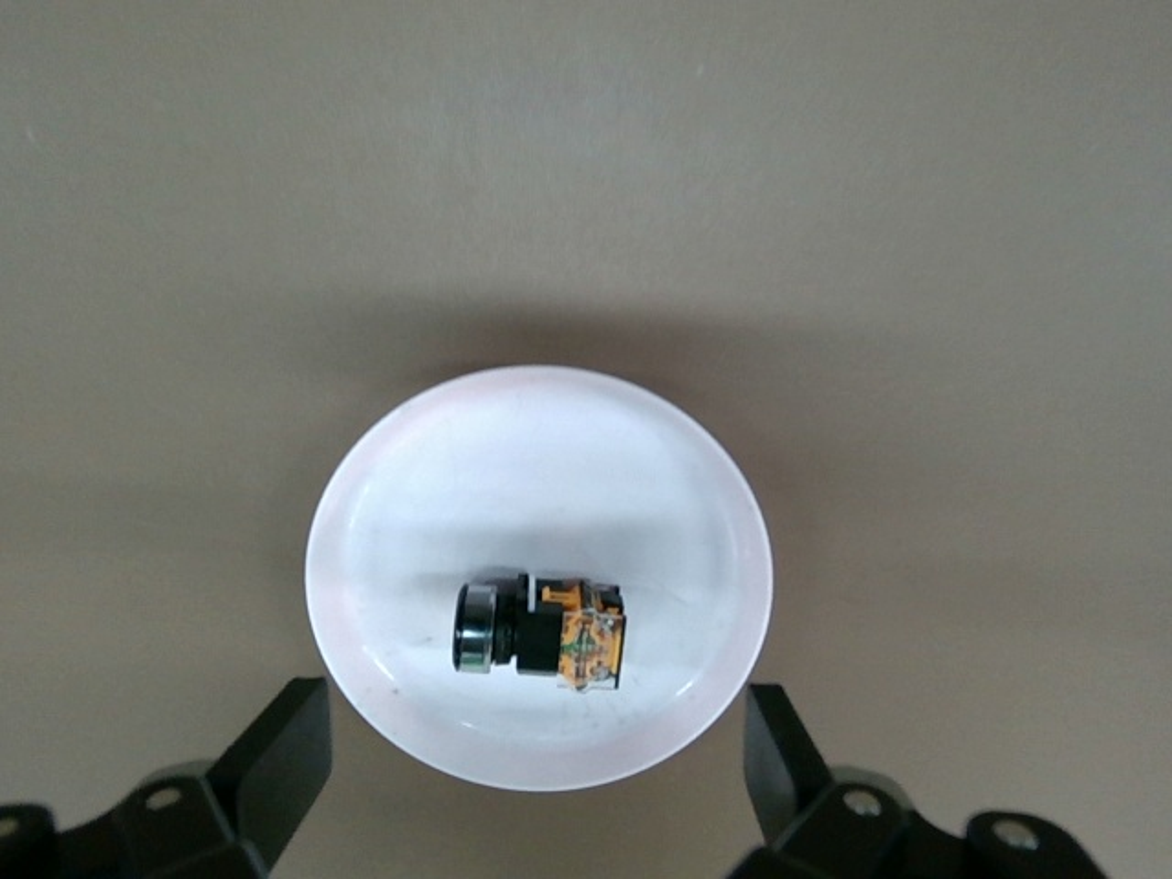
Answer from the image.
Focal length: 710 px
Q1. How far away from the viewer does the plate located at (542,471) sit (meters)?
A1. About 0.286 meters.

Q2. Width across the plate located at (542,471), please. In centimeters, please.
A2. Best guess: 18.4 centimeters.

